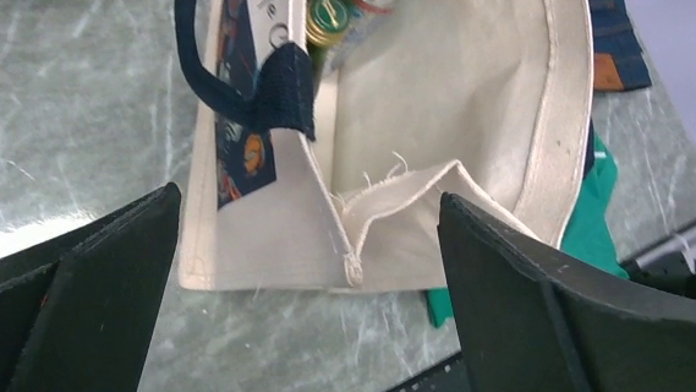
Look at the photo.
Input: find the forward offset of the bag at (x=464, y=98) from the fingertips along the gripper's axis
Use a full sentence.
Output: The along-axis distance from the fingertips to the bag at (x=464, y=98) works out to 0.165 m.
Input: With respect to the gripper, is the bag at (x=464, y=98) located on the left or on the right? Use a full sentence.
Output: To grasp the bag at (x=464, y=98), the jaws have to slide right.
